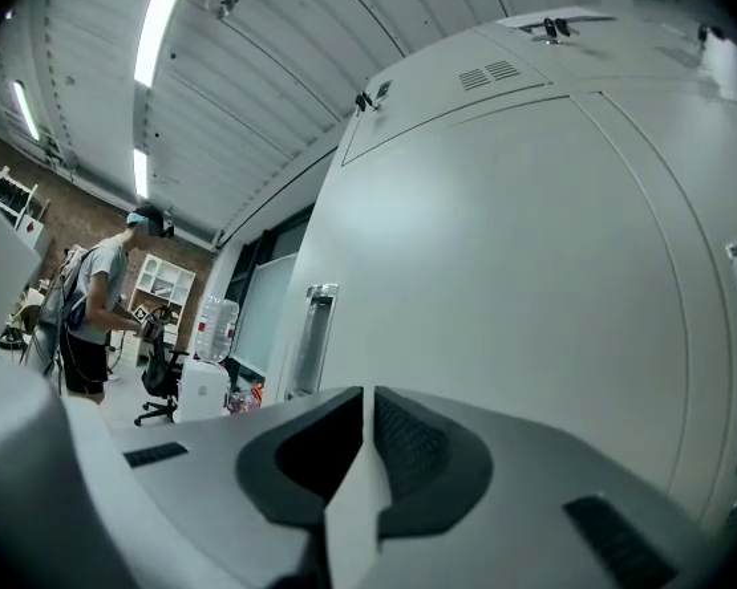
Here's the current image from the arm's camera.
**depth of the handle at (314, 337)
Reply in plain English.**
The distance from the camera to the handle at (314, 337) comes out to 15.4cm.

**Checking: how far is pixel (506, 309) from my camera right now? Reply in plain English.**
Relative to the camera, pixel (506, 309) sits at a depth of 7.8cm.

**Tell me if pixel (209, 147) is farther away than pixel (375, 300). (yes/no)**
yes

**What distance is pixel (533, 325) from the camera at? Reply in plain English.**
Pixel (533, 325) appears at a camera distance of 7.0cm.

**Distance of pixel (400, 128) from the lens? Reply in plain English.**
Looking through the camera, pixel (400, 128) is about 18.2cm away.

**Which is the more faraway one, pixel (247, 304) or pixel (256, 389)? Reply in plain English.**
Seen from the camera, of pixel (247, 304) and pixel (256, 389) the further one is pixel (247, 304).

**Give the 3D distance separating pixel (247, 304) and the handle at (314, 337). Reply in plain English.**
Pixel (247, 304) and the handle at (314, 337) sit about 275.0cm from each other.

